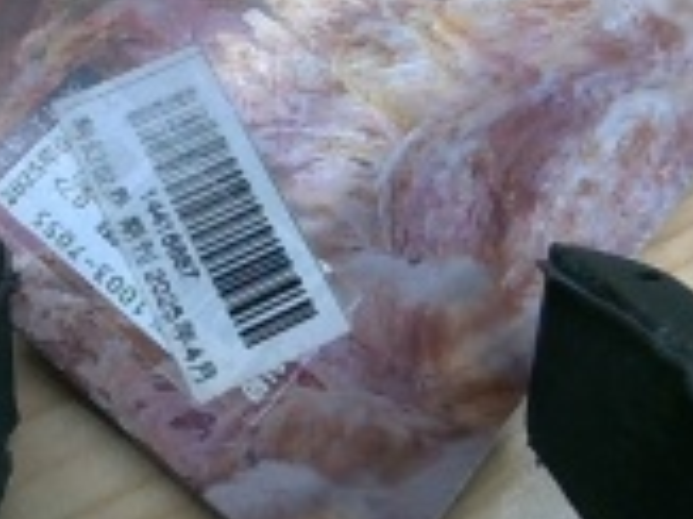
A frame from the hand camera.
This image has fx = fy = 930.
1. The spot at column 669, row 146 — depth, in cm? Just the number.
12.8
2. How far is the spot at column 176, row 457 from me, looking through this camera, in cm? Just the number.
10.2
3. What's the distance to the spot at column 248, row 278 from the camera position, in cm? Just the number.
10.8
